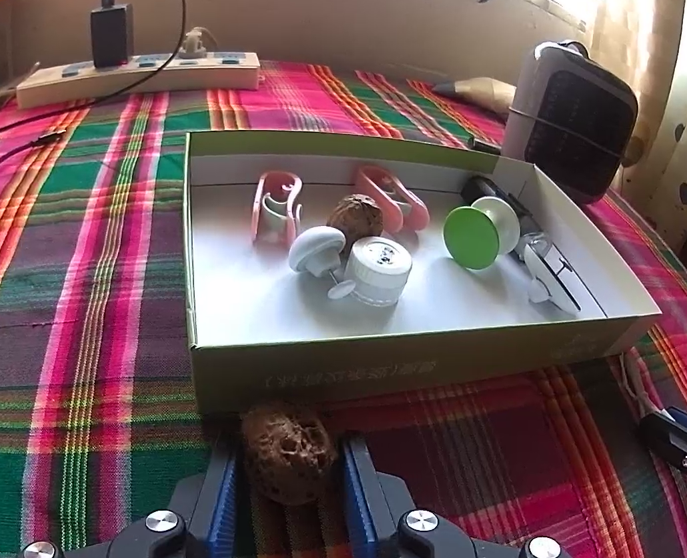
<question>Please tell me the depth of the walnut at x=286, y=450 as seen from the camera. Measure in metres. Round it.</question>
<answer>about 0.10 meters</answer>
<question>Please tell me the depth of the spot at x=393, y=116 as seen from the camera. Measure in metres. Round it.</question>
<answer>about 0.39 meters</answer>
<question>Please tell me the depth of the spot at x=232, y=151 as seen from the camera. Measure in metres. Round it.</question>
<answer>about 0.21 meters</answer>
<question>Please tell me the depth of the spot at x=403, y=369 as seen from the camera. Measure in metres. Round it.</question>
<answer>about 0.13 meters</answer>
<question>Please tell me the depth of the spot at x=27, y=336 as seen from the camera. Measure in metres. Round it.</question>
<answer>about 0.13 meters</answer>
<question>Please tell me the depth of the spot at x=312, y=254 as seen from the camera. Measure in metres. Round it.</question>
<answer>about 0.17 meters</answer>
